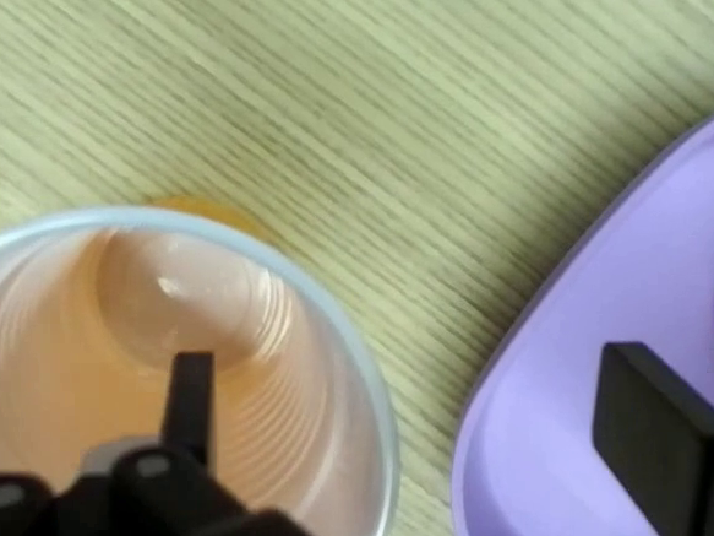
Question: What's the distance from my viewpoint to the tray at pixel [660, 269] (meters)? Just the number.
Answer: 0.272

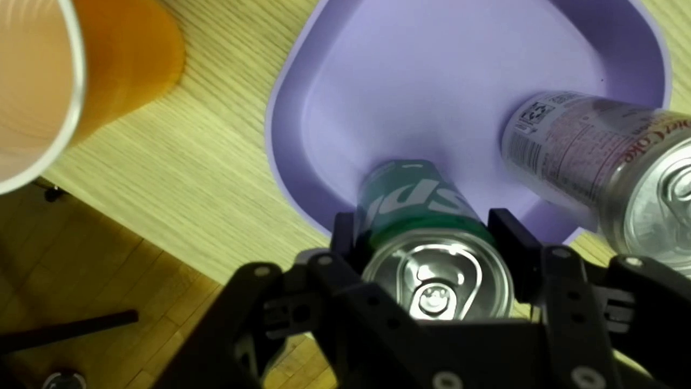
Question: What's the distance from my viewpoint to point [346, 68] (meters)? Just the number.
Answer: 0.219

